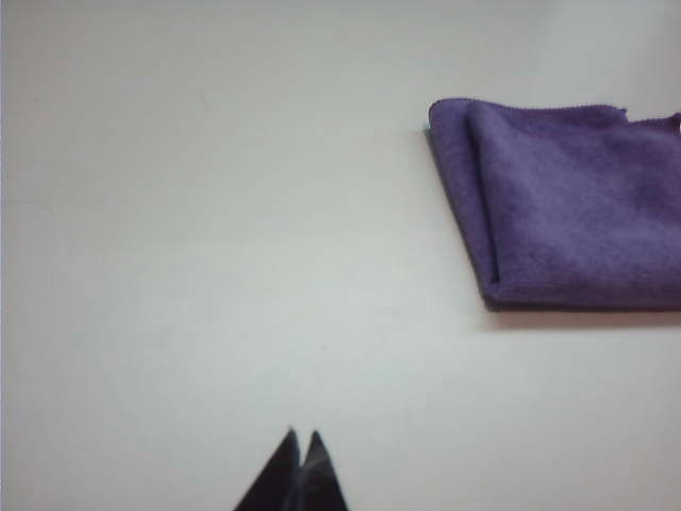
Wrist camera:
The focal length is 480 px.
* **gripper approach offset of the cloth at 564,202:** 18.1 centimeters
* **the cloth at 564,202 horizontal offset from tool tip:** right by 12.4 centimeters
